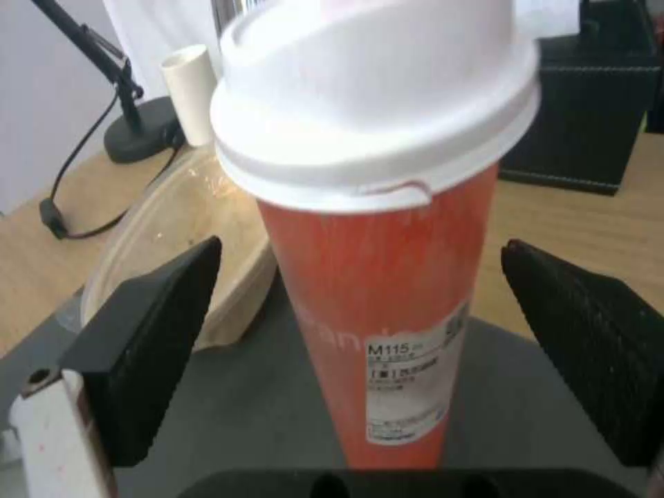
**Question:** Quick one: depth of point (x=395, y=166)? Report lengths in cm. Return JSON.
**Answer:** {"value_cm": 6.4}

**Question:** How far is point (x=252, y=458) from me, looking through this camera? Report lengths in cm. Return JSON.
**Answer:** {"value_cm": 21.7}

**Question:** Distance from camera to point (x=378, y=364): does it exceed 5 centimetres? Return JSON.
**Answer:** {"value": true}

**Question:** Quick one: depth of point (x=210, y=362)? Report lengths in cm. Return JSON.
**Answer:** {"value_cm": 27.0}

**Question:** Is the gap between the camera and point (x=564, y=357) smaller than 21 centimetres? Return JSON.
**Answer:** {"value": true}

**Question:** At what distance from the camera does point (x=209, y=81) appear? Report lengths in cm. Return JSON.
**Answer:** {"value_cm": 48.0}

